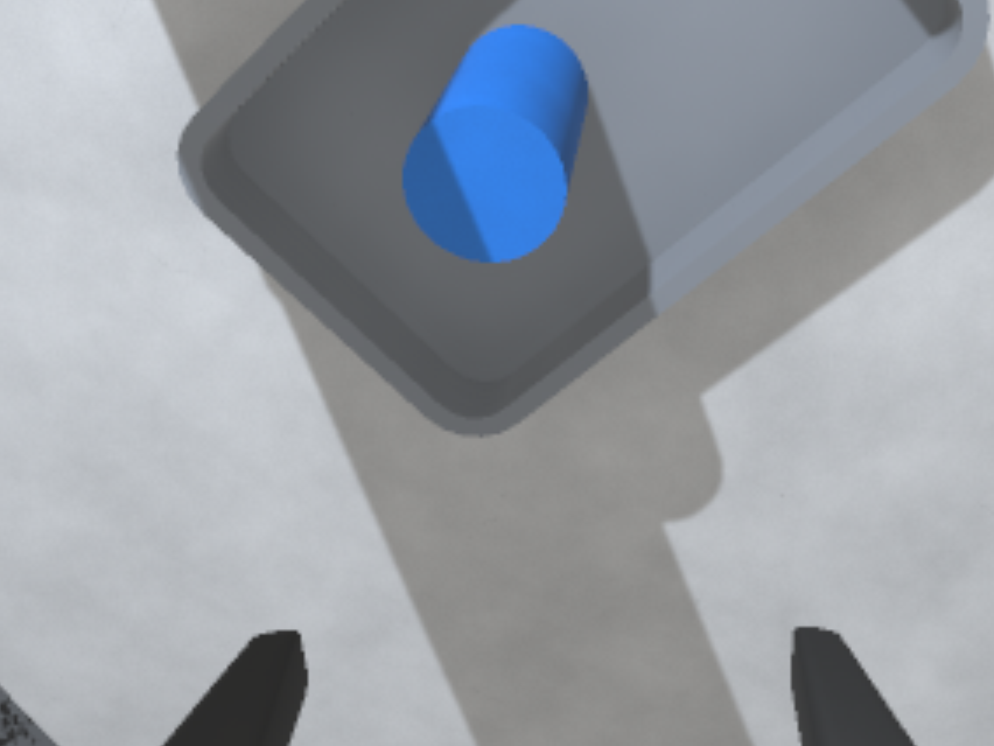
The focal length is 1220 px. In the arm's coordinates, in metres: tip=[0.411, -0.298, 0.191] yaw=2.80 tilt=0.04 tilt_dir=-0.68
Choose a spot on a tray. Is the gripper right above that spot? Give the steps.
Tray: at (670, 15)
Where the gripper would land: (628, 69)
Gap right in the image ≈ 0.011 m
Gap up in the image ≈ 0.014 m
Image right, in the arm's axes = (cos(yaw), sin(yaw)) = (cos(2.80), sin(2.80)) = (-0.942, 0.335)
Image up, in the arm's axes = (-sin(yaw), cos(yaw)) = (-0.335, -0.942)
Move = gap right * image right + gap up * image up = 0.011 * (-0.942, 0.335) + 0.014 * (-0.335, -0.942) = (-0.015, -0.010) m
New position = tip + move = (0.411, -0.298) + (-0.015, -0.010) = (0.396, -0.308) m
Distance to move = sqrt((-0.015)^2 + (-0.010)^2) = 0.018 m
Lined up (within 0.02 m)? 0.018 < 0.02, so yes
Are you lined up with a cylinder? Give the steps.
Cylinder: at (498, 145)
Where the gripper would land: (628, 69)
Gap right in the image ≈ -0.027 m
Gap up in the image ≈ 0.003 m
Image right, in the arm's axes = (cos(yaw), sin(yaw)) = (cos(2.80), sin(2.80)) = (-0.942, 0.335)
Image up, in the arm's axes = (-sin(yaw), cos(yaw)) = (-0.335, -0.942)
Move = gap right * image right + gap up * image up = -0.027 * (-0.942, 0.335) + 0.003 * (-0.335, -0.942) = (0.024, -0.012) m
New position = tip + move = (0.411, -0.298) + (0.024, -0.012) = (0.435, -0.310) m
Distance to move = sqrt(0.024^2 + (-0.012)^2) = 0.027 m
Lined up (within 0.02 m)? 0.027 >= 0.02, so no
